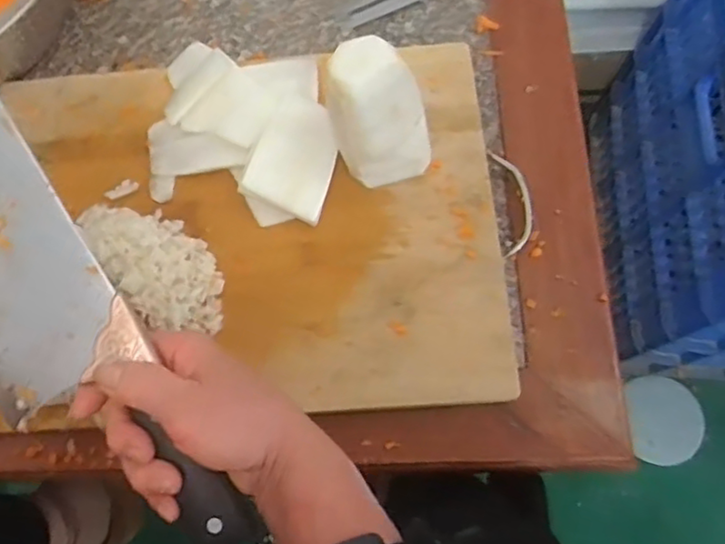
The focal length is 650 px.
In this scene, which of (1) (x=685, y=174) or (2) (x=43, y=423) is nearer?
(2) (x=43, y=423)

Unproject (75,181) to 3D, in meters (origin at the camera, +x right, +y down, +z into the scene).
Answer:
(-0.217, -0.068, 0.478)

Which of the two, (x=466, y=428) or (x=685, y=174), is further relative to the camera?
(x=685, y=174)

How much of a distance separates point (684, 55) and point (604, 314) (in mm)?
415

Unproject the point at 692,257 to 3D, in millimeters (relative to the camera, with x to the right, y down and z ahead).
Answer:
(330, -14, 663)

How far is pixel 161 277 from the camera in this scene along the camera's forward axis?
16.83 inches

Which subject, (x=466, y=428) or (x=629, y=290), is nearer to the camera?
(x=466, y=428)

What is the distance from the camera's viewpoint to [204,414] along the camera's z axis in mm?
297

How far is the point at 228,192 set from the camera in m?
0.47

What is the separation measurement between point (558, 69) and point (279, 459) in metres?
0.38

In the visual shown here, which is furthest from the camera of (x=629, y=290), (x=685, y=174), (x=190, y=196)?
(x=629, y=290)

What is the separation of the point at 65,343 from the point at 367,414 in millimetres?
199

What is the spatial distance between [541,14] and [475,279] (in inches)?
9.46

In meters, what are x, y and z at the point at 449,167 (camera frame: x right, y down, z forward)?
(0.063, -0.076, 0.474)

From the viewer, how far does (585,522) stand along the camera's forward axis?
0.83m

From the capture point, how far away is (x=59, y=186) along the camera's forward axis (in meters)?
0.48

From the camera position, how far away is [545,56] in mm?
518

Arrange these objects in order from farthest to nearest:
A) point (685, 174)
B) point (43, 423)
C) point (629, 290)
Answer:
point (629, 290) > point (685, 174) > point (43, 423)

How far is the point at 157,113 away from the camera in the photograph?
0.49 metres

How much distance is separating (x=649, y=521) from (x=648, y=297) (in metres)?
0.30

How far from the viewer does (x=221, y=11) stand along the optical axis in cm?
54.6

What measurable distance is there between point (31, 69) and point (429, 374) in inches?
16.10

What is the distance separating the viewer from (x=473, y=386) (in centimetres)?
42.8
